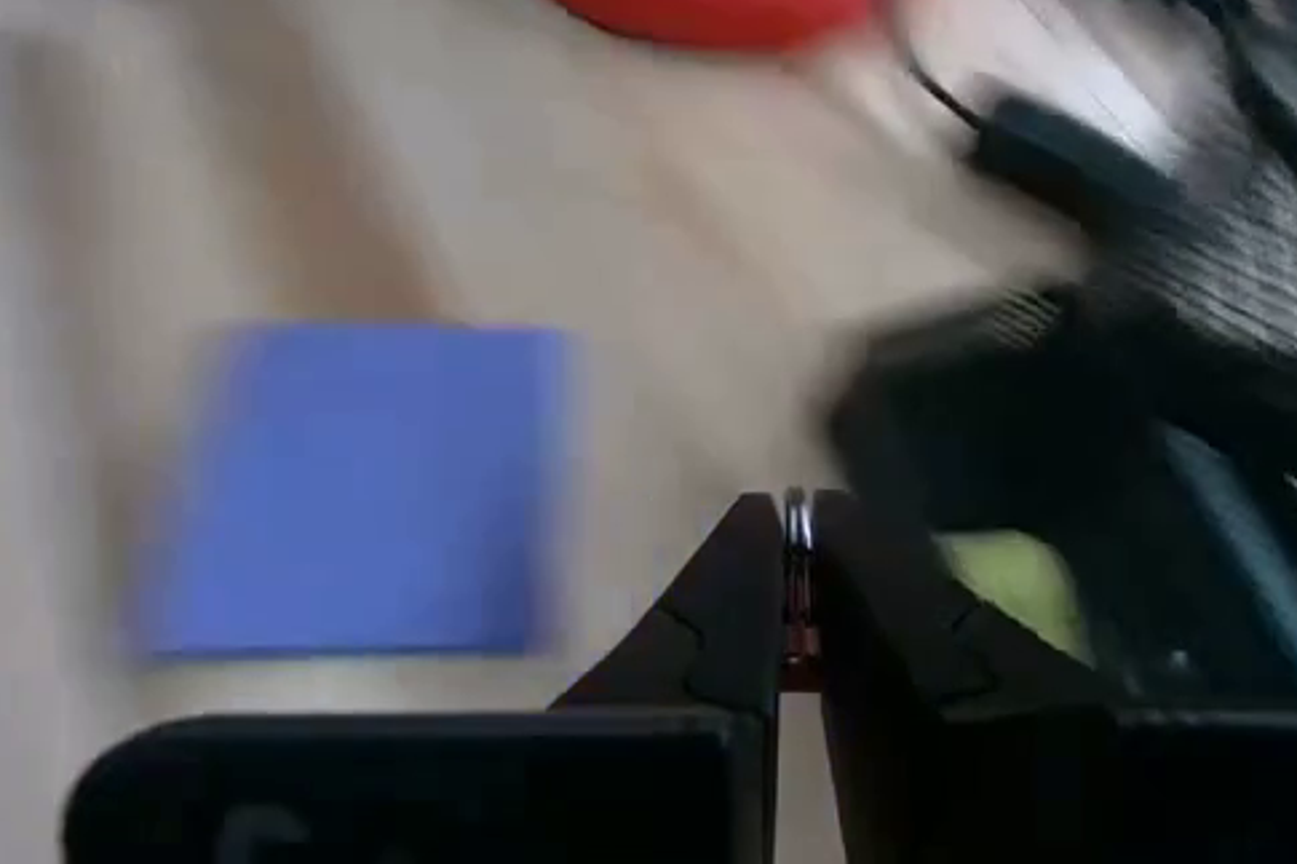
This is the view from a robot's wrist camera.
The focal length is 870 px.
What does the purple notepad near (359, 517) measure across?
The physical width of the purple notepad near (359, 517) comes out to 7.9 cm.
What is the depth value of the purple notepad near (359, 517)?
From where the picture was taken, the purple notepad near (359, 517) is about 18.4 cm away.
